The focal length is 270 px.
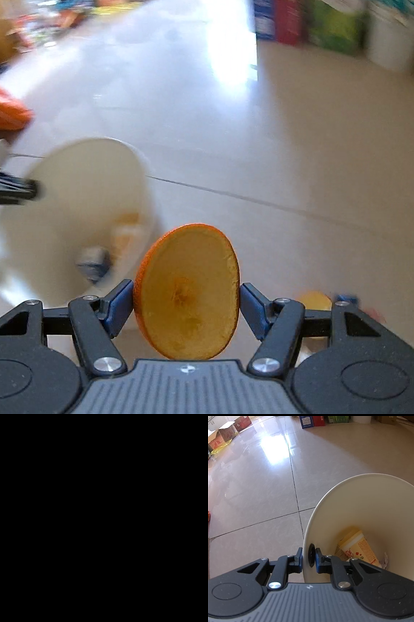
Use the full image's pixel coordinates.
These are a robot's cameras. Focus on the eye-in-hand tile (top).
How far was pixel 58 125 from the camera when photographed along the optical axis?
87.8cm

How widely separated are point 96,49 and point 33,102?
479 millimetres

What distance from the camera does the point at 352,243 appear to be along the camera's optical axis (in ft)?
1.665

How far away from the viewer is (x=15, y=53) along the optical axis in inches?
70.26

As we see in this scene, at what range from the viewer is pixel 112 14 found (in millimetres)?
1683

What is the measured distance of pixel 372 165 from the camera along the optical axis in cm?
60.3

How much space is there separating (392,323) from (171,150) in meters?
0.669

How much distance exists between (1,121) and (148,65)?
654 mm

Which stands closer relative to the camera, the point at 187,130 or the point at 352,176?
the point at 352,176

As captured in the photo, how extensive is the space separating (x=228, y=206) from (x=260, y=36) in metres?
0.901

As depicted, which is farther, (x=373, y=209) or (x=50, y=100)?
(x=50, y=100)

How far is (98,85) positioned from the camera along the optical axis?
0.984 m

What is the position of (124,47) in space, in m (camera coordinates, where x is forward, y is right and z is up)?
(1.177, -0.413, 0.839)

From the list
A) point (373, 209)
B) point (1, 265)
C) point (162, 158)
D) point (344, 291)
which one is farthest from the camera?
point (162, 158)

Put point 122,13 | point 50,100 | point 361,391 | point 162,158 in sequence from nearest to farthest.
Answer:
point 361,391 → point 162,158 → point 50,100 → point 122,13

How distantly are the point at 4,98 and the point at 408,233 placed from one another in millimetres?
1432

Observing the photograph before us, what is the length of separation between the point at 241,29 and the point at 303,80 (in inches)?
21.18

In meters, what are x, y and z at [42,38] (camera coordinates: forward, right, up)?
(1.719, -1.409, 1.538)

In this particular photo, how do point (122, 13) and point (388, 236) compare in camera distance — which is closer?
point (388, 236)

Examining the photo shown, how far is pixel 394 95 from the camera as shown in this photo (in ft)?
2.472

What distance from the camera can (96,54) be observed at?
1205 millimetres

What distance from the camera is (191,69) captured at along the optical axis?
3.046 feet

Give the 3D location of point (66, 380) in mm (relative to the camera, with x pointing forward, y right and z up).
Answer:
(45, -31, -38)
